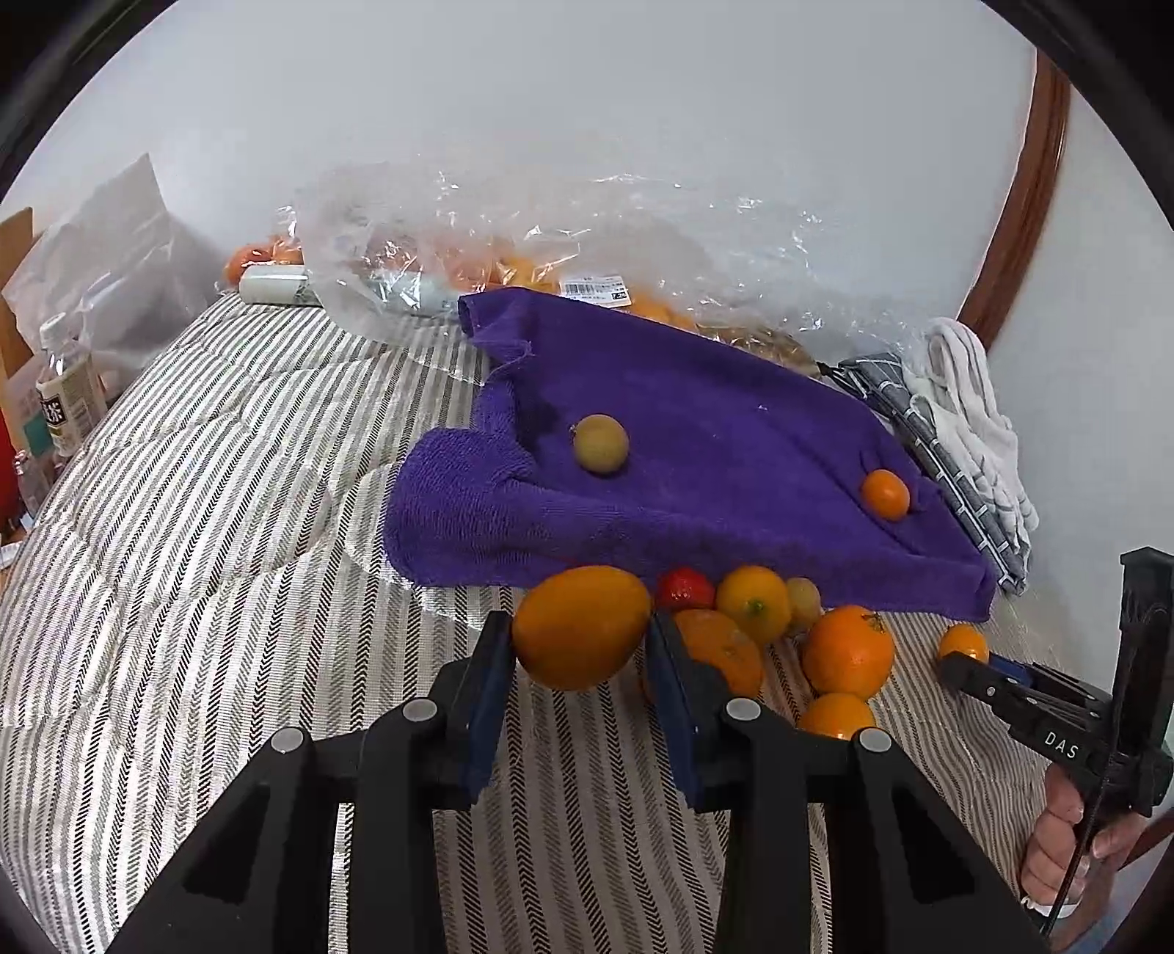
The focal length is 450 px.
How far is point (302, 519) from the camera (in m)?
0.151
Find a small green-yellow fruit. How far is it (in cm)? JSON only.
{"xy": [600, 444], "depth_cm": 19.6}
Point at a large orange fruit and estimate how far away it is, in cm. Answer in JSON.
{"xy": [580, 624], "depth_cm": 10.8}
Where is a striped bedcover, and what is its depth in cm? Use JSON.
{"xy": [219, 551], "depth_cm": 12.7}
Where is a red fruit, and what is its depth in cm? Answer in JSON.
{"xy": [684, 587], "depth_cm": 15.7}
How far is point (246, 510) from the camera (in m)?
0.143
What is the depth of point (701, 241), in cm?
36.7
